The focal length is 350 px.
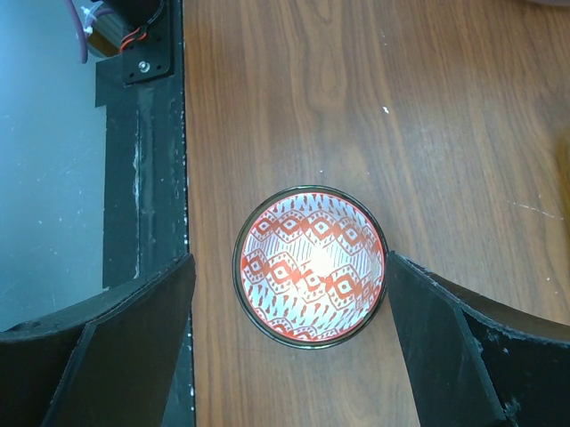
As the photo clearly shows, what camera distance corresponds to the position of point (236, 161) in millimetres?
388

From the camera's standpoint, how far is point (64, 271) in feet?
1.381

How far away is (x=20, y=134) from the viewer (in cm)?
47.8

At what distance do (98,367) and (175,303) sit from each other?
0.158 feet

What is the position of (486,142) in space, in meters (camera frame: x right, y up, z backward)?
(0.178, 0.070, -0.318)

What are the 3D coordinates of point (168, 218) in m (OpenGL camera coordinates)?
(-0.140, 0.001, -0.397)

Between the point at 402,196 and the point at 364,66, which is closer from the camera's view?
the point at 402,196

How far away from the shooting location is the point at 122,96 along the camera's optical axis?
443mm

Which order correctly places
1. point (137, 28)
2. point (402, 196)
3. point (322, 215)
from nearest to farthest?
point (322, 215), point (402, 196), point (137, 28)

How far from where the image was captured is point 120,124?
1.428 feet

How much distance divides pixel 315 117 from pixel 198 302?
0.764ft

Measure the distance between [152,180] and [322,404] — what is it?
0.303 metres

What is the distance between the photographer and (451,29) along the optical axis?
34.5cm

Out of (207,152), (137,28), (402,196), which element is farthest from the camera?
(137,28)

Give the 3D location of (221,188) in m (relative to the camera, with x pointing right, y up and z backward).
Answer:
(-0.078, 0.034, -0.387)

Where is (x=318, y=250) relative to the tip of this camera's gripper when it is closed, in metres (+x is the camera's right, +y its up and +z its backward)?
(0.026, -0.011, -0.176)

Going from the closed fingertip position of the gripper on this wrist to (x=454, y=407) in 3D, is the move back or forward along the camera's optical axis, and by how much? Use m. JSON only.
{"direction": "back", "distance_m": 0.063}

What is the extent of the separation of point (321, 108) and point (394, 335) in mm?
238

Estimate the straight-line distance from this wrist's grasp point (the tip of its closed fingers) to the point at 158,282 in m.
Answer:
0.056

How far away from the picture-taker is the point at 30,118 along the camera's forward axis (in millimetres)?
479

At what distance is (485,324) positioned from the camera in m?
0.073

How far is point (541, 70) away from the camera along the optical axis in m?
0.315

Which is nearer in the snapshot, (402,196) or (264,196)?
(402,196)

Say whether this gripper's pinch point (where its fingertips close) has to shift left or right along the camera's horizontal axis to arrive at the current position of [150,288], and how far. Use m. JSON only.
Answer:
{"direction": "left", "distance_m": 0.041}

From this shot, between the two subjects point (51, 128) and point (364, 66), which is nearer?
point (364, 66)

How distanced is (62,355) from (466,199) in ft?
1.063

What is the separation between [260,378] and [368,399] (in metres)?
0.104
